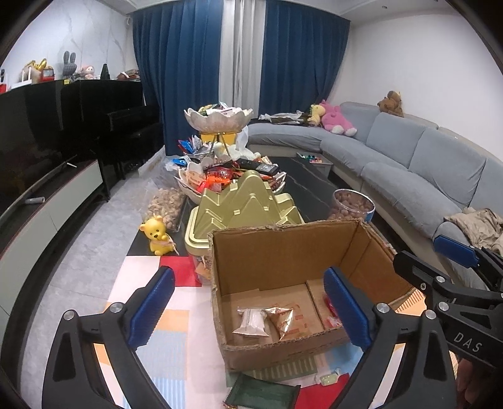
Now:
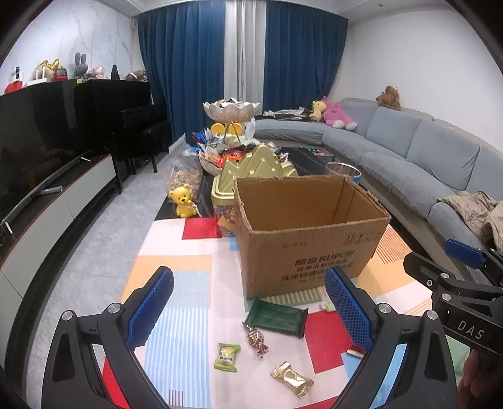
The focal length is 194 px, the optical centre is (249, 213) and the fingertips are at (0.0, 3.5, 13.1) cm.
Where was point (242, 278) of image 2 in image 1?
[222, 352]
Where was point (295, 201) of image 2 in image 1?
[293, 253]
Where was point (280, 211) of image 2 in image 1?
[272, 265]
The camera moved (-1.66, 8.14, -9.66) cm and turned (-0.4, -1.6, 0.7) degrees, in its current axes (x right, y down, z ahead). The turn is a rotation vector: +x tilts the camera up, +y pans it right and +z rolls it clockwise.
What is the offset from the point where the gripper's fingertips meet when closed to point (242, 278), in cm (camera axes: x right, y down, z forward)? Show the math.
Same point in image 1: (222, 352)
Lens distortion: too large to triangulate
Depth ≈ 32.5 cm
Right of the camera ≈ -1.1 cm
Down from the camera ≈ 11.3 cm
From the fingertips = (right, down, depth) − fingertips = (-1.1, 11.3, 32.5) − (0.0, 3.5, 13.1) = (-1.1, 7.8, 19.4) cm
Is that point where the fingertips would close? no
